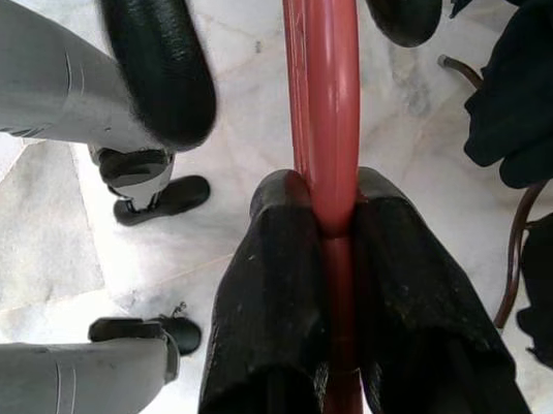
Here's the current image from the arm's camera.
[request] Can you tell if the spot at [118, 312] is more than 1 m away from the camera? Return a boolean.
[reply] False
[request] Tell me the distance between the camera and the spot at [334, 224].
[reply] ~0.073 m.
[request] How far are the spot at [420, 5] and the spot at [99, 155] from each other?
[reply] ~0.406 m.
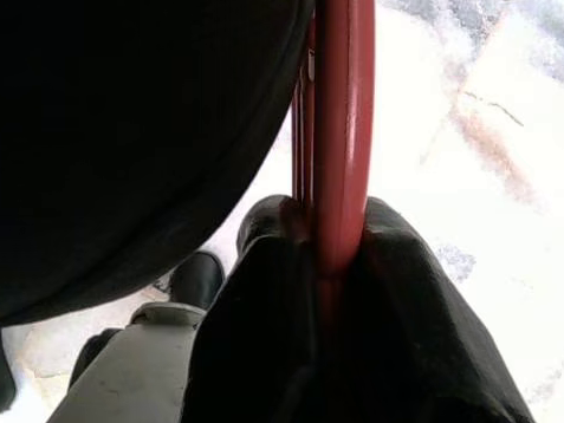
[request] Can you tell if the spot at [458, 66] is more than 1.1 m away from the camera? Return a boolean.
[reply] False
[request] Tell me the distance between the camera and the spot at [410, 130].
[reply] ~0.668 m.
[request] How far are the spot at [557, 405] and the spot at [335, 201] from each other?
[reply] ~0.777 m.
